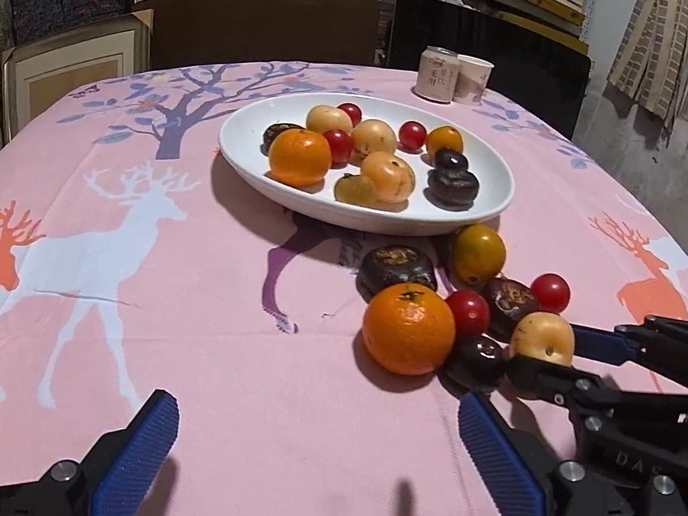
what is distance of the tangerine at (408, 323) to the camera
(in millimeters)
The camera is 163 mm from the tangerine at (408, 323).
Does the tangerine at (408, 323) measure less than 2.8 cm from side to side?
no
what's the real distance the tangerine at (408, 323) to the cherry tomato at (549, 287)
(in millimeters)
Close to 123 mm.
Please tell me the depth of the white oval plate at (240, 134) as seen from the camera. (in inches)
The depth is 12.0 in.
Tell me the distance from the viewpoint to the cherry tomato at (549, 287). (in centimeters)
Close to 21.0 cm.
